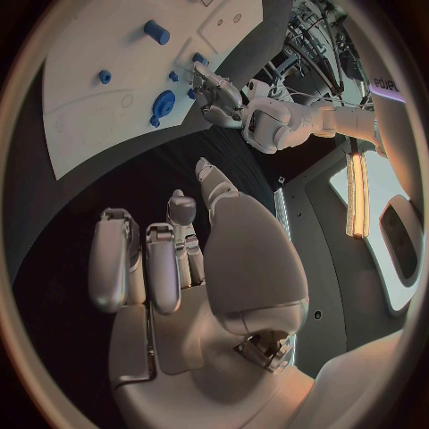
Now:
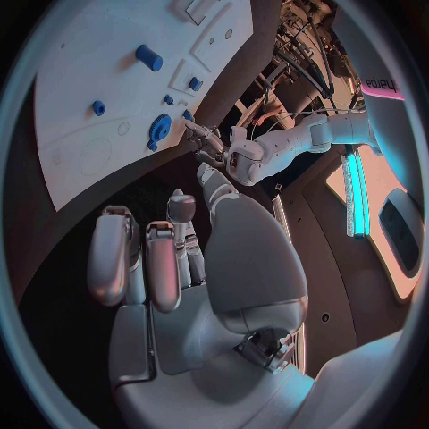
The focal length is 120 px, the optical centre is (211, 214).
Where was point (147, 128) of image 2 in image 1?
[150, 103]
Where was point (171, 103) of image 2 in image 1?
[175, 80]
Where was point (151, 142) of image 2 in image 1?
[154, 118]
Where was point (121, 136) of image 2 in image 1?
[124, 108]
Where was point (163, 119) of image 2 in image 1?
[167, 95]
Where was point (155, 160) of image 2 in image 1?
[158, 137]
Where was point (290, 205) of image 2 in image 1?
[291, 199]
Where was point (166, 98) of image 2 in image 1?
[171, 75]
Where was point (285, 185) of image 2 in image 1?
[288, 179]
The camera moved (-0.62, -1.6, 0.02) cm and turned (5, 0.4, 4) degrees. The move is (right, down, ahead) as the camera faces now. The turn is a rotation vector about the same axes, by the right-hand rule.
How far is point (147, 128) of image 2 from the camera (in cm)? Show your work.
Same point in image 1: (150, 103)
Lens distortion: too large to triangulate
Estimated depth: about 21.1 cm
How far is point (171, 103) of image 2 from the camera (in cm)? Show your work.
Same point in image 1: (175, 80)
Lens distortion: too large to triangulate
Estimated depth: about 19.7 cm
